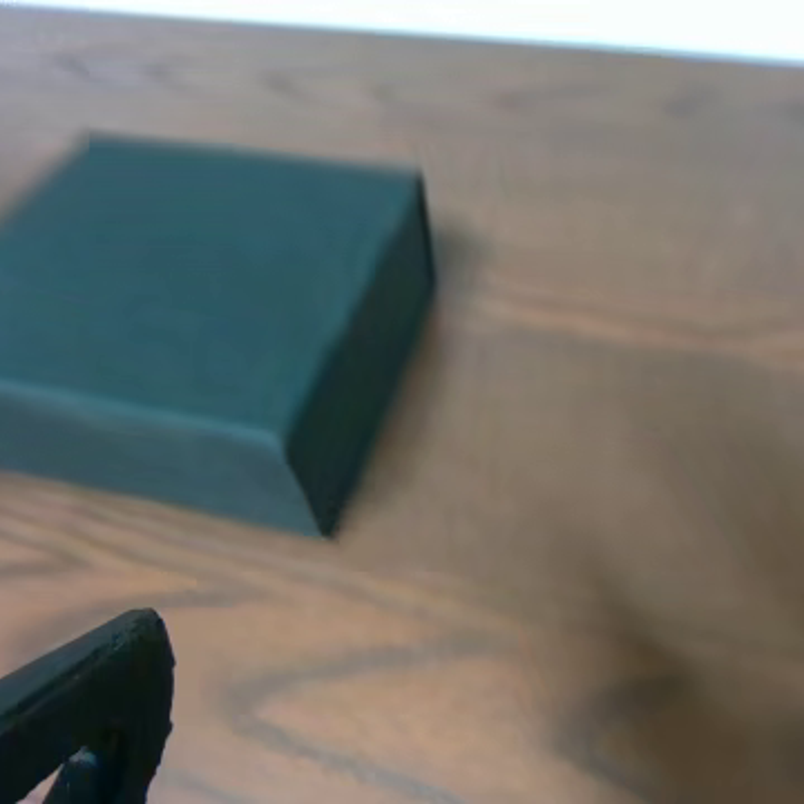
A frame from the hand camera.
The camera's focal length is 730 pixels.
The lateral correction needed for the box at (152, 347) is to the left.
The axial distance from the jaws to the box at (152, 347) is 20.8 cm.
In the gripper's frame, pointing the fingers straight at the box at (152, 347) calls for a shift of 15.0 cm left and 3.4 cm down.
